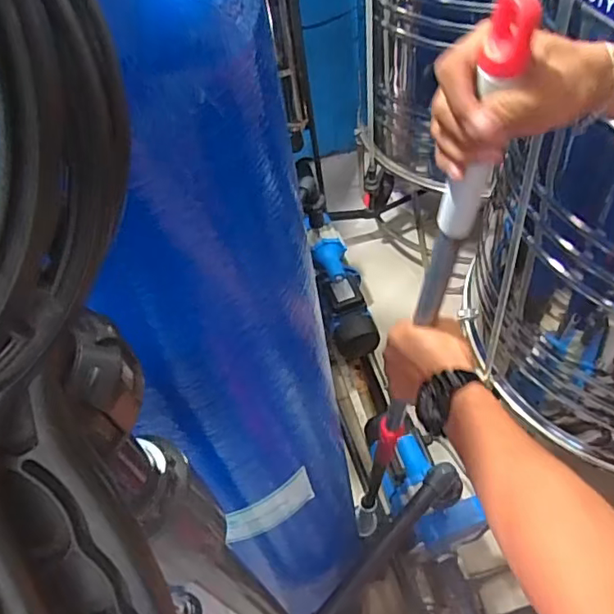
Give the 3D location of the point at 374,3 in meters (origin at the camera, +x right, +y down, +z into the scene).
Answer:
(0.174, -0.778, 1.376)

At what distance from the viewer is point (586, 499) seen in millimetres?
386

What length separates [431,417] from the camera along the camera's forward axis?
52.2cm

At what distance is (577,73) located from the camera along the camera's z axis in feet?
1.121

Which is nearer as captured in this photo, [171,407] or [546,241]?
[171,407]

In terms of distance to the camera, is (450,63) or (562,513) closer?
(450,63)

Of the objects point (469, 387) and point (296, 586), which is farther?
point (296, 586)

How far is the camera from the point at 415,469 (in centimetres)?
111.5

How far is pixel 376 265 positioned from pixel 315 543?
4.653 ft

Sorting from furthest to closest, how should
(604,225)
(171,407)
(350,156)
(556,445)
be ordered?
(350,156) → (556,445) → (604,225) → (171,407)

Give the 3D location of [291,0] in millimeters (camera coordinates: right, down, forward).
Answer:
(-40, -837, 1478)

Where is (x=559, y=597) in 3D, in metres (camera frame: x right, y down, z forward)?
(0.151, 0.173, 0.328)

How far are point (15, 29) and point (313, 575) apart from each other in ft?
2.817

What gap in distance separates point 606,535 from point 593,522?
0.014 metres

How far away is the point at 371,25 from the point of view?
57.49 inches

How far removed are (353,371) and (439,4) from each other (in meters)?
1.024

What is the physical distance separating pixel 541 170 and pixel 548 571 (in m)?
0.597

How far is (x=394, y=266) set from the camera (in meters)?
2.117

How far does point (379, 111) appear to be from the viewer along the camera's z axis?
1.599 metres

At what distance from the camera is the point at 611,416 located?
3.289 ft

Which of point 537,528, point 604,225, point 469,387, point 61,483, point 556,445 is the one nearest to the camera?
point 61,483

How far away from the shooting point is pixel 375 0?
1.372 m

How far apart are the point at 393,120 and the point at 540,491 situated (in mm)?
1414
